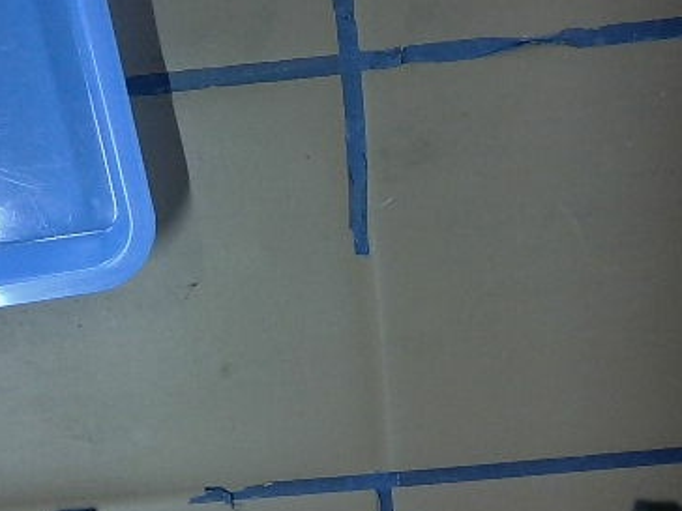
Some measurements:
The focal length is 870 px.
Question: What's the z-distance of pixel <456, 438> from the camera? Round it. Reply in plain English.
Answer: The distance between the lens and pixel <456, 438> is 0.50 metres.

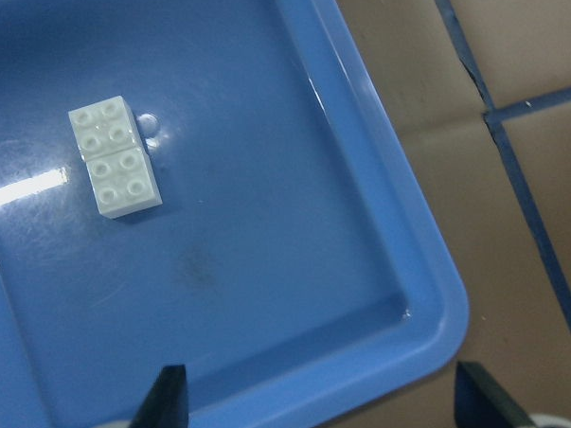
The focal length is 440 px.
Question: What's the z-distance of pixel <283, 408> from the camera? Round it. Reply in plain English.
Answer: The distance between the lens and pixel <283, 408> is 0.23 metres.

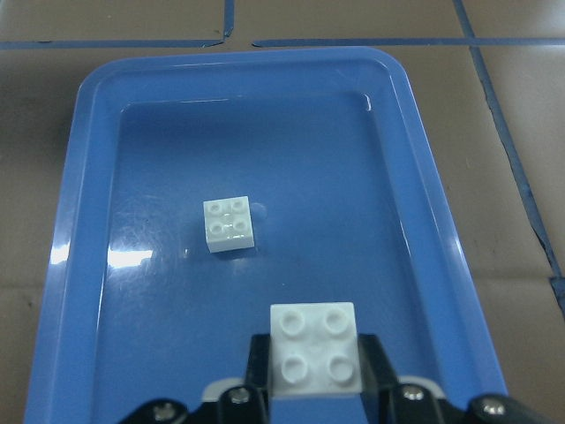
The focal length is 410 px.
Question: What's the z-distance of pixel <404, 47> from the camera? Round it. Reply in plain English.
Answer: The distance between the lens and pixel <404, 47> is 0.40 metres.

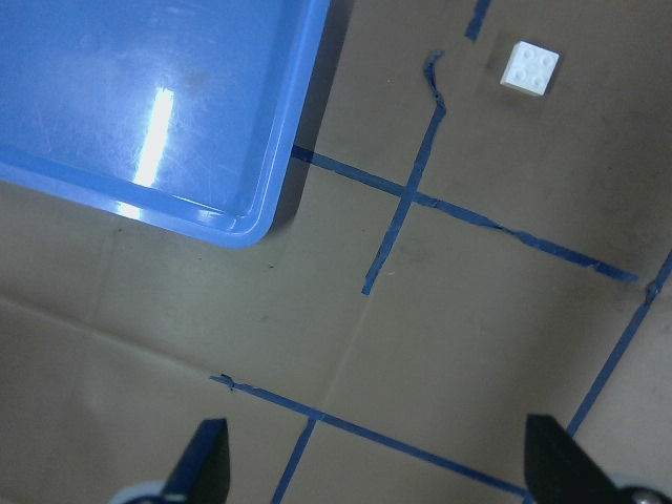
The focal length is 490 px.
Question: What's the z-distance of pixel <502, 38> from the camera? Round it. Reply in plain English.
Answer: The distance between the lens and pixel <502, 38> is 0.40 metres.

